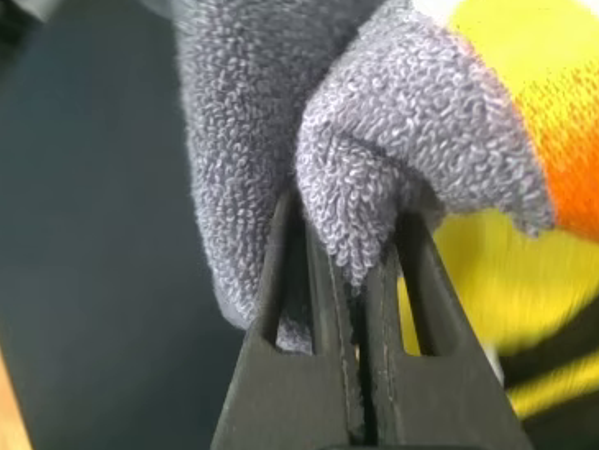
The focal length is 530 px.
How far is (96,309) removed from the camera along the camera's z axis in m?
0.35

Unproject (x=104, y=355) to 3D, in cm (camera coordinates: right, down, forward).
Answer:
(-12.4, 8.3, 33.9)

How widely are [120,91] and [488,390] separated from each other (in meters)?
0.38

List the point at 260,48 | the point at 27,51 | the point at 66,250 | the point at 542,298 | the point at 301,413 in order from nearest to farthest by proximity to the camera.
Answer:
1. the point at 301,413
2. the point at 260,48
3. the point at 542,298
4. the point at 66,250
5. the point at 27,51

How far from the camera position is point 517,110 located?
0.266ft

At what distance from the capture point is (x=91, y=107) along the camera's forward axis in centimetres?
40.8

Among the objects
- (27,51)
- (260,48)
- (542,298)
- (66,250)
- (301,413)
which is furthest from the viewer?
(27,51)

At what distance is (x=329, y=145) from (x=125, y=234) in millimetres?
288

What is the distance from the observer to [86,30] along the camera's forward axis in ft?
1.44

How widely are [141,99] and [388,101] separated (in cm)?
32.1

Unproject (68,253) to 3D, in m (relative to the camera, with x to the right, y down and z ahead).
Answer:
(-0.167, 0.020, 0.383)

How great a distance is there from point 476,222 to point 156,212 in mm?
216

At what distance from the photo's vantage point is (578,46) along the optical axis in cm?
7.8

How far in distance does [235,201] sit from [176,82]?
268 mm

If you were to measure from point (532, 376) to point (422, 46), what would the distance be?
0.12 metres

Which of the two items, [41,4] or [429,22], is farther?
[41,4]

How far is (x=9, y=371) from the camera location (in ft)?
1.29

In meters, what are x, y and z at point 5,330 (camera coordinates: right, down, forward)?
(-0.225, 0.081, 0.407)

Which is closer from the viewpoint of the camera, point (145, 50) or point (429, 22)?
point (429, 22)

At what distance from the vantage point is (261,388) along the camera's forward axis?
0.08 m

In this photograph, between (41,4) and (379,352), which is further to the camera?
(41,4)

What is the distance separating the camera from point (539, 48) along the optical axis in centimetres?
8.0

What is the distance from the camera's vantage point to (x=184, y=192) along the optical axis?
332 mm
